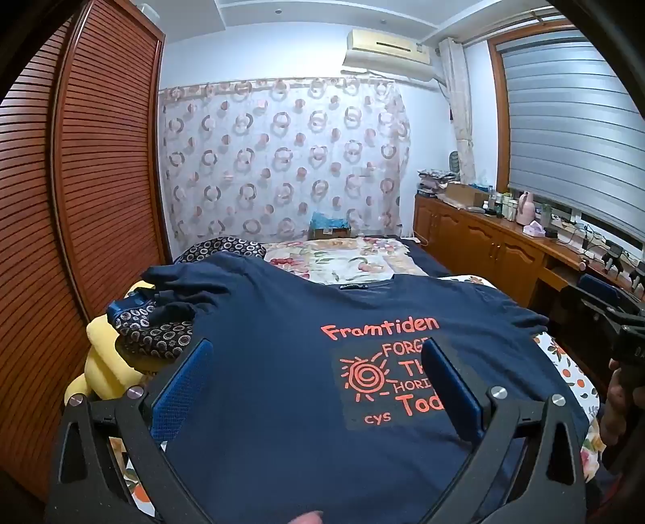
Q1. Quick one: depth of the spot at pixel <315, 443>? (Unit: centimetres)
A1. 19.9 centimetres or so.

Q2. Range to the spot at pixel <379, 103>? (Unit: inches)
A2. It's 67.8 inches away.

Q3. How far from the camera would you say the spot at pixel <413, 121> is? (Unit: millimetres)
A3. The spot at pixel <413, 121> sits about 1813 millimetres away.

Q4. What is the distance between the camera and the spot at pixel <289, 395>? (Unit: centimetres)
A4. About 25.3 centimetres.

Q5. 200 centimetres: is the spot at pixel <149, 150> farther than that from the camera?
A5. No.

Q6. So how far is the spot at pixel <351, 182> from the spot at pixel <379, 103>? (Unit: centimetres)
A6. I get 76.5 centimetres.

